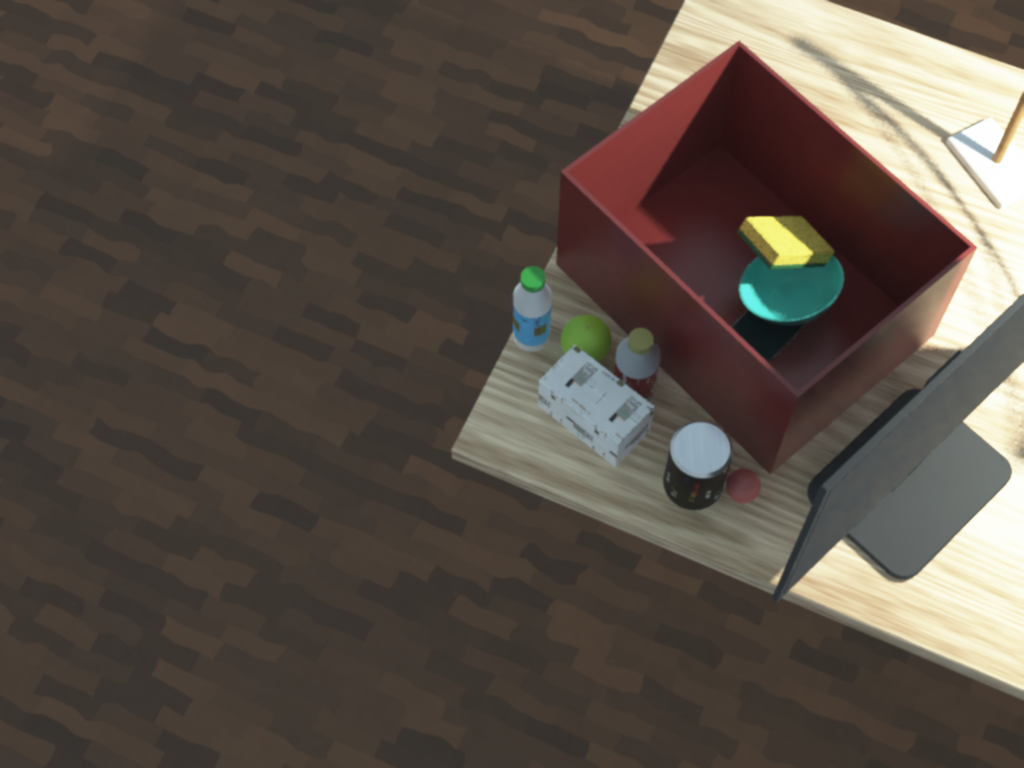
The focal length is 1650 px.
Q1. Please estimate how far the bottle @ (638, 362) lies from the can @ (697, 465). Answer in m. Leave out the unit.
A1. 0.15

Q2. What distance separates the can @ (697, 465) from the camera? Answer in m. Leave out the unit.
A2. 1.93

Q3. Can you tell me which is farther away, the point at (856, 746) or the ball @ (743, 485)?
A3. point at (856, 746)

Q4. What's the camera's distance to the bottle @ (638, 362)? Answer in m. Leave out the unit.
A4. 1.99

